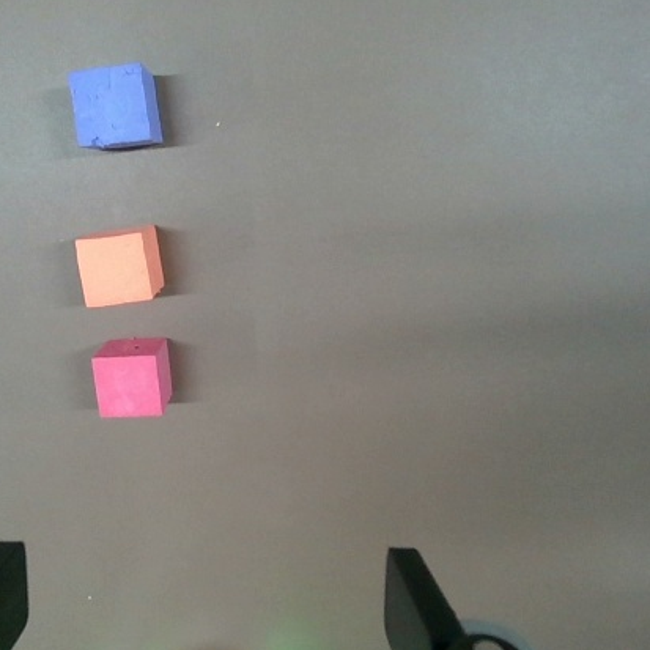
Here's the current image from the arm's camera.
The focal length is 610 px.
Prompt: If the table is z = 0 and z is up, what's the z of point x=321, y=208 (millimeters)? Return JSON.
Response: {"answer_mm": 0}

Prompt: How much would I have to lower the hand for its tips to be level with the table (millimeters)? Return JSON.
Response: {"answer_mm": 442}

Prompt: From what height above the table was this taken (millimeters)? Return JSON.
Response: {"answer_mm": 582}

